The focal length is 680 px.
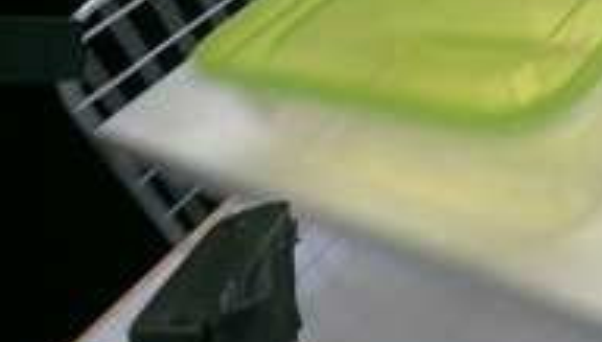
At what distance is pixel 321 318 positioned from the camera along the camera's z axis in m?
0.458

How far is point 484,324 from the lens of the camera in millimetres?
392

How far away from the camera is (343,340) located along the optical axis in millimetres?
435

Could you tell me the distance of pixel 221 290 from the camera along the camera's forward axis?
0.085 m

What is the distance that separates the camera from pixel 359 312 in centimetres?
44.7

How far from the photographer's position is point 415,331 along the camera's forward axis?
1.355ft

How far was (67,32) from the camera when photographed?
0.273m

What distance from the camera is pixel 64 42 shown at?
27.4 cm

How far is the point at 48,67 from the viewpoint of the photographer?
0.278 metres
